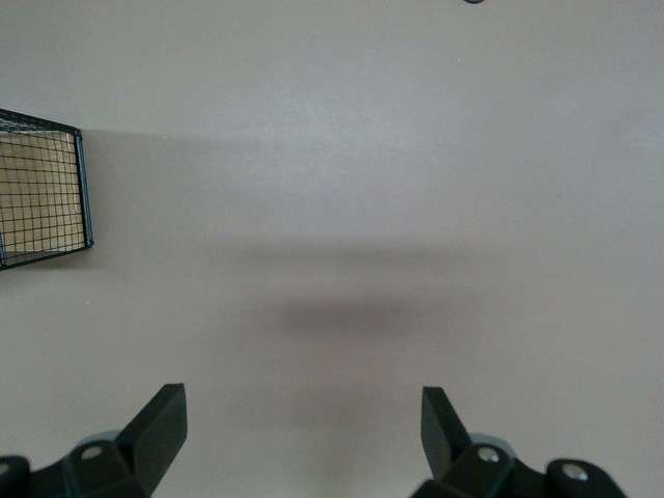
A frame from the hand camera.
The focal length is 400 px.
> What's the z-distance of the spot at pixel x=396, y=215 from the camera in cm? Answer in JSON.
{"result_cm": 53.7}
> How far is the spot at pixel x=562, y=111 to the spot at pixel x=396, y=215 in cm? Answer in JSON.
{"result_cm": 25.2}
> Check whether the distance from the camera to the spot at pixel x=554, y=341 is below 30cm. Answer in JSON.
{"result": false}
> How far is the spot at pixel x=261, y=50 from me, looking through this camera in cm? Answer in JSON.
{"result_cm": 50.3}
> Would you say the spot at pixel x=201, y=435 lies more than 30cm from where the camera is? Answer in JSON.
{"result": true}
